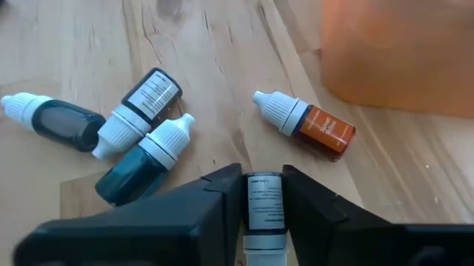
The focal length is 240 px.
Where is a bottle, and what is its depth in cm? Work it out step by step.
Position in the image: (60, 120)
Edges: (44, 135), (57, 100)
Size in the image = √((57 − 44)² + (135 − 100)²) = 37 px
Real size ≈ 1.6 cm
Depth = focal length × real size ÷ size in the image = 240 × 1.6 ÷ 37 = 10.4 cm
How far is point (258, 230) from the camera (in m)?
0.085
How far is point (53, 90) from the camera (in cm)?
11.7
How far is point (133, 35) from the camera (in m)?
0.130
